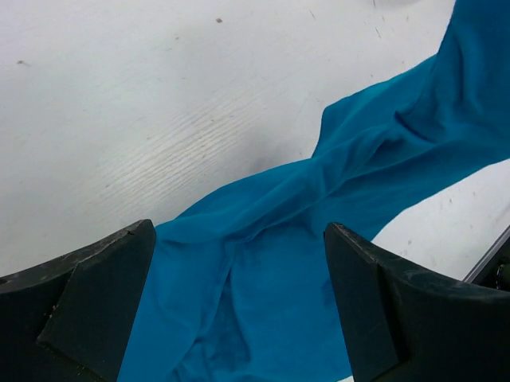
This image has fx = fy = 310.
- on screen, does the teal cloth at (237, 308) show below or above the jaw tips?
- Below.
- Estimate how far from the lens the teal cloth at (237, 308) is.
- 12.5 in.
